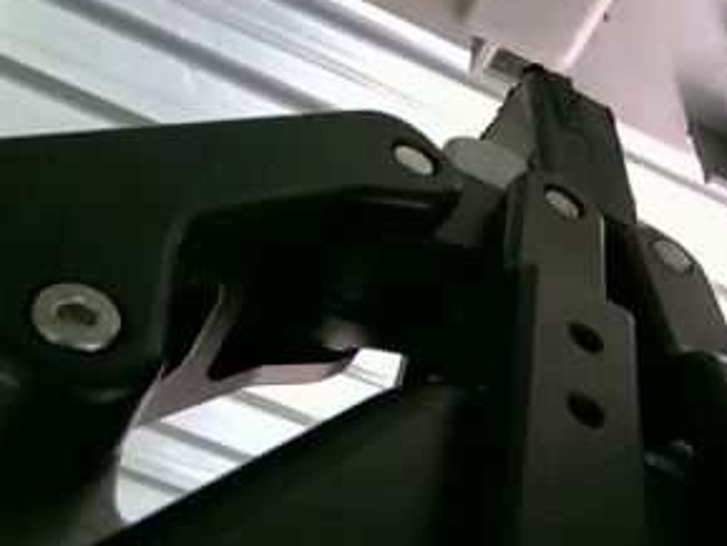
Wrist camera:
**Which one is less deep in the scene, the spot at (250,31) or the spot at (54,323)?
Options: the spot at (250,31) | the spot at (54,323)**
the spot at (54,323)

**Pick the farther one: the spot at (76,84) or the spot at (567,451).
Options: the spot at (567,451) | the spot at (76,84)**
the spot at (76,84)

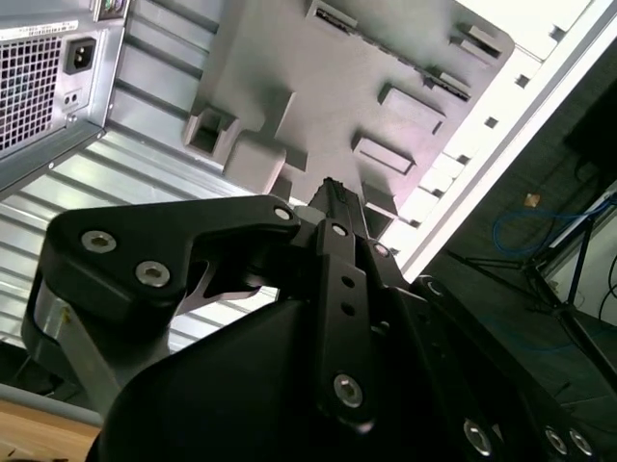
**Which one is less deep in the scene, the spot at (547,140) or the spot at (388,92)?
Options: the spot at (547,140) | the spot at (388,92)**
the spot at (388,92)

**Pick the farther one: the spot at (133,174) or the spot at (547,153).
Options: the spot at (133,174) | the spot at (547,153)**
the spot at (547,153)

